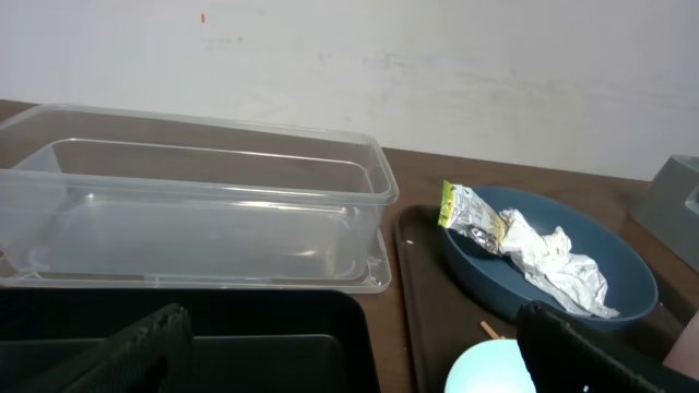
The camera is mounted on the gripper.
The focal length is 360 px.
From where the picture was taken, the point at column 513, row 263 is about 15.0 inches away.
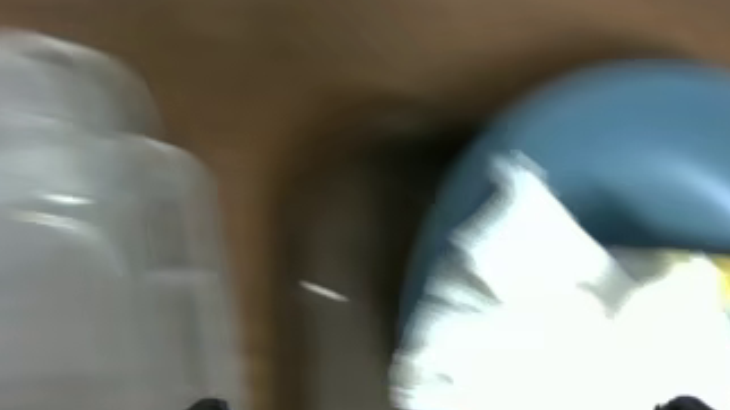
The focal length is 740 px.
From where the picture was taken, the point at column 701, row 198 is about 11.1 inches away.
